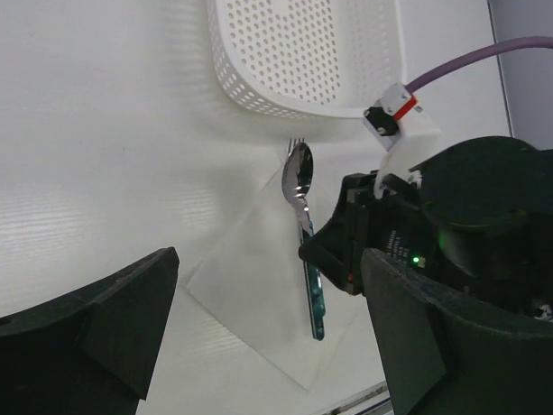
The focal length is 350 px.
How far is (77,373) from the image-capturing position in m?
0.079

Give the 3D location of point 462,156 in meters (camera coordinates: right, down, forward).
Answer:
(0.095, -0.026, 0.178)

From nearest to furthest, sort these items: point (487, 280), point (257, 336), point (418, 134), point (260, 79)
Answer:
point (487, 280)
point (418, 134)
point (257, 336)
point (260, 79)

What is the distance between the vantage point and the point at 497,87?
0.682 m

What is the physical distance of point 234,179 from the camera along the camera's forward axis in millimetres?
395

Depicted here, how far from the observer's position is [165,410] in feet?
1.086

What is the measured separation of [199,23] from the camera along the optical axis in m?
0.398

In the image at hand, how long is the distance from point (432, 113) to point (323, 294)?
0.360 m

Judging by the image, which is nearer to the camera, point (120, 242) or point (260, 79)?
point (120, 242)

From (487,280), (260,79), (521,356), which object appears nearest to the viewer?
(521,356)

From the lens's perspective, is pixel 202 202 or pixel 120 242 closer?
pixel 120 242

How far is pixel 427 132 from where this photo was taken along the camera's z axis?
24.8 cm

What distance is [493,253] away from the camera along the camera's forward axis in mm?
171

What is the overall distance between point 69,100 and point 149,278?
28.2 centimetres

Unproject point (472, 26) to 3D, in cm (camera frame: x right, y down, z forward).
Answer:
(37.2, -34.4, 66.6)

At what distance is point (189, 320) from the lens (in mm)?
352

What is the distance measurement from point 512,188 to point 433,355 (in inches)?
4.41

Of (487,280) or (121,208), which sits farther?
(121,208)

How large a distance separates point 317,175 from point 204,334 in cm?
23.2

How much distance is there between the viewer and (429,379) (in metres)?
0.083

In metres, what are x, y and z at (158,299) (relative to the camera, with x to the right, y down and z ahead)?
(-0.043, 0.034, 0.129)

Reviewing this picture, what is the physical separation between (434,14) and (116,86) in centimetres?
54.9

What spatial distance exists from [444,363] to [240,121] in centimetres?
36.7
